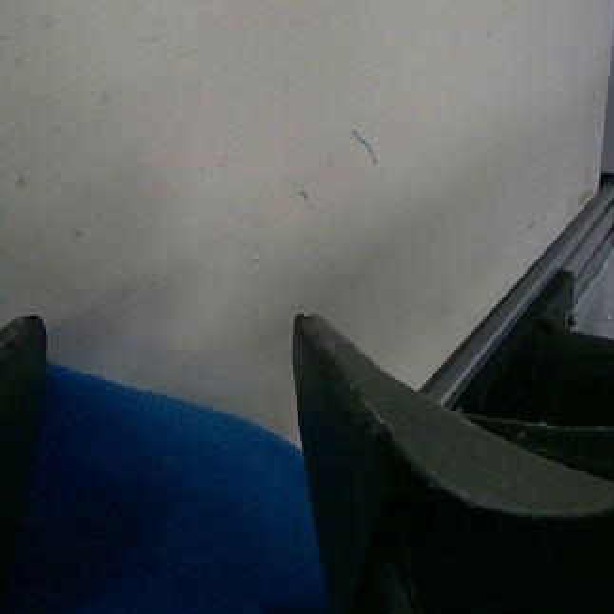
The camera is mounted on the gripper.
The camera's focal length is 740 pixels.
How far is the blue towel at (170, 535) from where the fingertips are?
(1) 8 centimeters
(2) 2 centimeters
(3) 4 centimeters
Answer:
(3)
